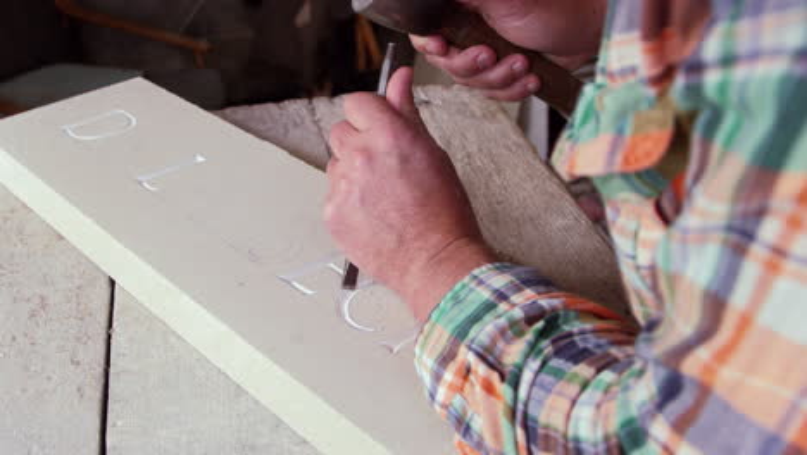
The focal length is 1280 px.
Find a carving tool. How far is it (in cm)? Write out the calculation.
Location: (381, 92)
Edges: (347, 290), (392, 43)
Size in the image = √((392 − 347)² + (290 − 43)²) = 251 px
Real size ≈ 17.5 cm
Depth = focal length × real size ÷ size in the image = 1280 × 17.5 ÷ 251 = 89.2 cm
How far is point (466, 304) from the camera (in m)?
0.740
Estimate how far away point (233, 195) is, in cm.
100.5
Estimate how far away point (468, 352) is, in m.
0.718
